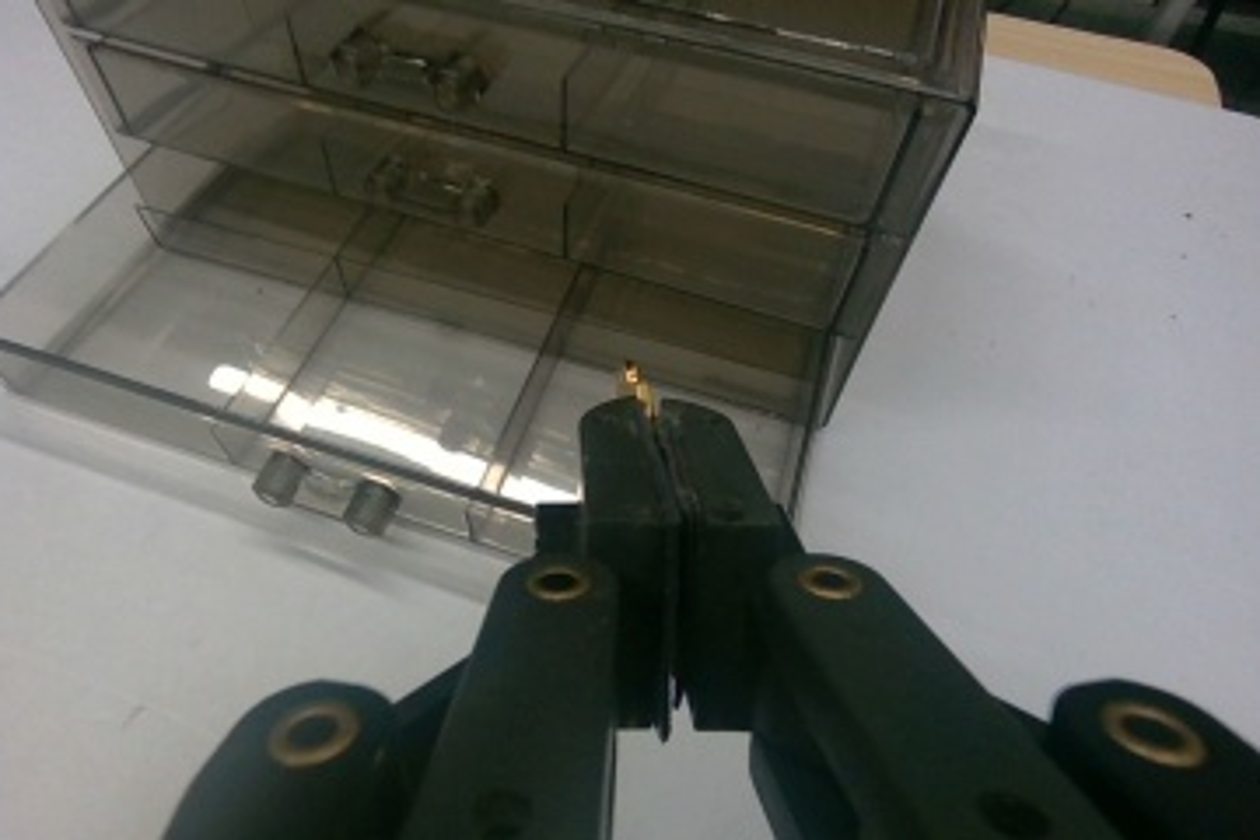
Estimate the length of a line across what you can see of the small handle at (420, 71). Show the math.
True size: about 3.5 cm
Edge pixels: (338, 48), (483, 90)
Apparent size = sqrt((483 - 338)^2 + (90 - 48)^2) = 151 px
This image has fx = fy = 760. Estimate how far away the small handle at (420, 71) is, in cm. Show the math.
Depth = focal length * true size / apparent size = 760 * 3.5 / 151 = 17.6 cm
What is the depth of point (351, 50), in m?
0.17
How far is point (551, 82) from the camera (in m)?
0.17
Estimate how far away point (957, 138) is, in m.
0.14
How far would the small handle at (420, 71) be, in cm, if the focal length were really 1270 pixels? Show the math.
Depth = focal length * true size / apparent size = 1270 * 3.5 / 151 = 29.4 cm
